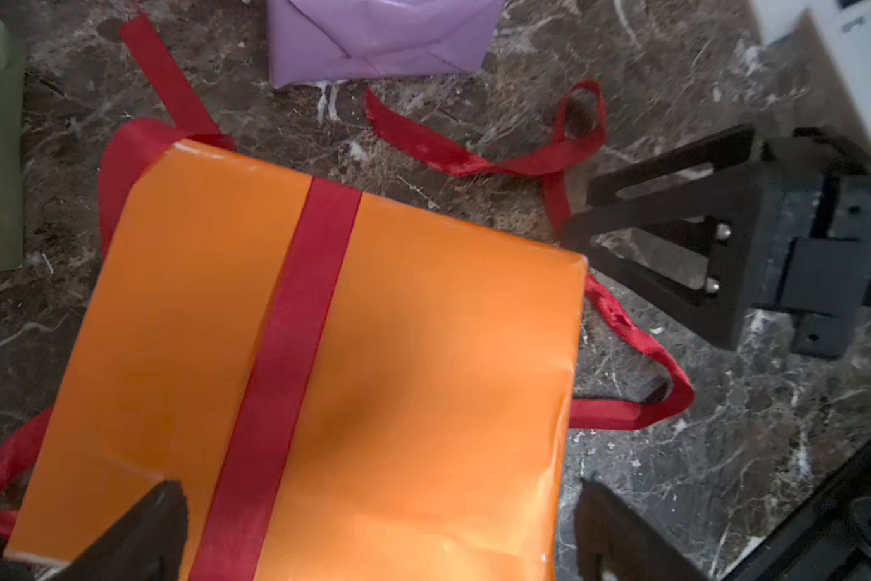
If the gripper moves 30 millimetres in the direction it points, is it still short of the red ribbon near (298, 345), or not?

yes

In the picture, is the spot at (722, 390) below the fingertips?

no

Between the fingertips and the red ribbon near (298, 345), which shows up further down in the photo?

the fingertips

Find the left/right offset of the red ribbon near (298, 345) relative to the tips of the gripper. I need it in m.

left: 0.028

